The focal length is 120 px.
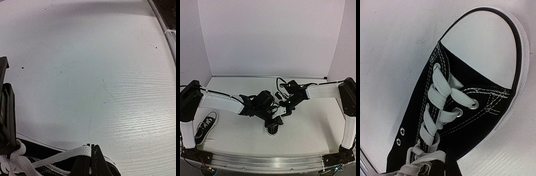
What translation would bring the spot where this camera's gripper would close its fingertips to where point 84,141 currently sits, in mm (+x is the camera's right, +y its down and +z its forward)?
(-9, 28, 75)

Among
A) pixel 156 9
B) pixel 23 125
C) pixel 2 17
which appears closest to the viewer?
pixel 23 125

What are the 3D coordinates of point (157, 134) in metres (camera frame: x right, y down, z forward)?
(0.108, 0.073, 0.165)

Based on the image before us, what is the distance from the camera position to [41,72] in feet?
0.703

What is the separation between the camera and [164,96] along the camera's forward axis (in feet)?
0.607

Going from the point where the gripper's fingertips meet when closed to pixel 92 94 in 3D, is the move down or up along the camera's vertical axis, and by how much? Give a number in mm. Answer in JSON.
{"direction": "up", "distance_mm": 40}

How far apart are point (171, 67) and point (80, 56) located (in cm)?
17.6

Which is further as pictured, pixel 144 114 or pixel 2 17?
pixel 2 17

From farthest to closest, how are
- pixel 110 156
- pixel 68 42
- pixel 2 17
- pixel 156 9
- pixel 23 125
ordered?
pixel 2 17 > pixel 156 9 > pixel 68 42 > pixel 23 125 > pixel 110 156

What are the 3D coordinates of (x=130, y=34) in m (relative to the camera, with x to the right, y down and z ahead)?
(0.089, -0.112, 0.234)

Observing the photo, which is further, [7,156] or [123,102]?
[123,102]

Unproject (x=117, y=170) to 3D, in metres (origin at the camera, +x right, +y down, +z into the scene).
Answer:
(0.038, 0.112, 0.140)

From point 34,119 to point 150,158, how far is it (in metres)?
0.192

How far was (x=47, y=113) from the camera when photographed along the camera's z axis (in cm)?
18.8

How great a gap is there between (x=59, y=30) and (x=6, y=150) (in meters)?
0.252

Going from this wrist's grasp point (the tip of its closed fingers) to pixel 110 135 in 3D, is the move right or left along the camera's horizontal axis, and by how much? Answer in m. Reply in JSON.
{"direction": "right", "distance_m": 0.030}

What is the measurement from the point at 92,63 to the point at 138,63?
0.273 feet

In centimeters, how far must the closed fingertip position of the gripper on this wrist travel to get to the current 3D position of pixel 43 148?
8.3

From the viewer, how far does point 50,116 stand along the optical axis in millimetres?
186

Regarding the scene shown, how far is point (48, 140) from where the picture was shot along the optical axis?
0.173 meters

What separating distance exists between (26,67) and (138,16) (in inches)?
11.12

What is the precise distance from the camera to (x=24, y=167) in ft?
0.331

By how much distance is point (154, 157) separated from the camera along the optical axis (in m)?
0.152

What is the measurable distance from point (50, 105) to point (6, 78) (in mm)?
119

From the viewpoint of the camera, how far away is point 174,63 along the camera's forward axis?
0.205m

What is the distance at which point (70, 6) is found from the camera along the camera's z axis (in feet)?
0.919
